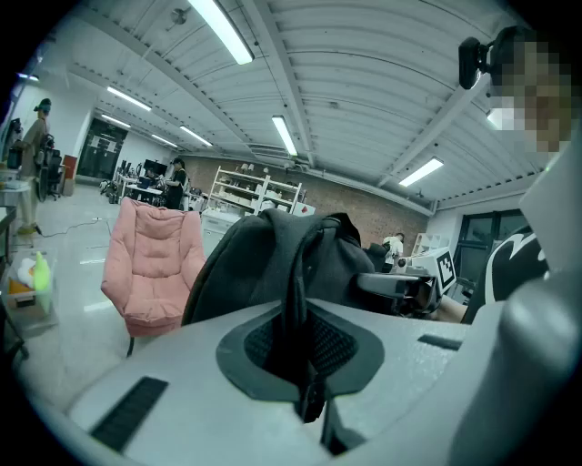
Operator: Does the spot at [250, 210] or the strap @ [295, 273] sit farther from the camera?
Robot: the spot at [250, 210]
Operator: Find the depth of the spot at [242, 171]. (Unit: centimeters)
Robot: 418.2 centimeters
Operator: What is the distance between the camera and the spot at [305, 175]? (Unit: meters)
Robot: 4.134 meters
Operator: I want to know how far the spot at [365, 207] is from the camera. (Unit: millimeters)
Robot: 3799 millimeters
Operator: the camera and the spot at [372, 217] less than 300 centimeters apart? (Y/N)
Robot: N
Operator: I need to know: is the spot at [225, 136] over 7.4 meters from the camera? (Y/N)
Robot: N
